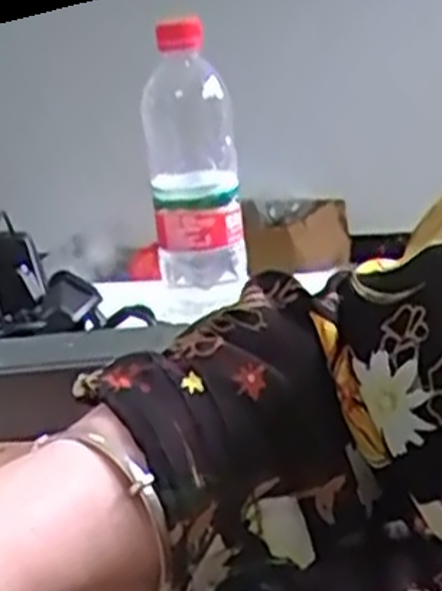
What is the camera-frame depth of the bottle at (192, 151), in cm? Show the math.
Edges: (176, 17), (210, 287)
Real span parallel to the image plane ≈ 19.3 cm
Span in pixels = √((210 − 176)² + (287 − 17)²) = 272 px
Focal length ≈ 940 px
Distance from the camera = focal length × real span ÷ span in pixels = 940 × 19.3 ÷ 272 = 66.7 cm
